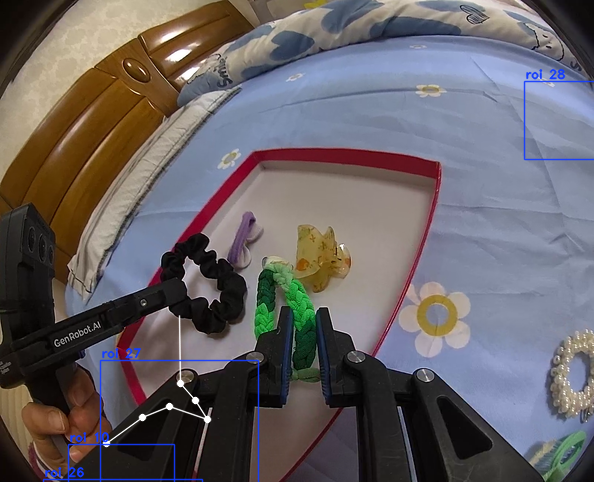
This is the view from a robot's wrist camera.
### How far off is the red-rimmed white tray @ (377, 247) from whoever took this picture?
155 mm.

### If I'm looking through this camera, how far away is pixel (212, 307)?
163 mm.

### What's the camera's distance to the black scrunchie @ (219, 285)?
176 mm.

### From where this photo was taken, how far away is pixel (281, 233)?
198 mm.

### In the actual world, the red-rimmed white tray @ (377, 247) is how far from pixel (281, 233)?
84 mm.

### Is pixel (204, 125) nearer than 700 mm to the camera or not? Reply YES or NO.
YES.

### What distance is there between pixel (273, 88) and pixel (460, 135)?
451 mm.

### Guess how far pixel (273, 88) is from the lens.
440 mm.

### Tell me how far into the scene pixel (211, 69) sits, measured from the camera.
588 mm.

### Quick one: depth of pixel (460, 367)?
93 mm.

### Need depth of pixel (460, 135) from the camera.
167 mm.

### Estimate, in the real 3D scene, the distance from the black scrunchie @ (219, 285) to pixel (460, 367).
179 mm.

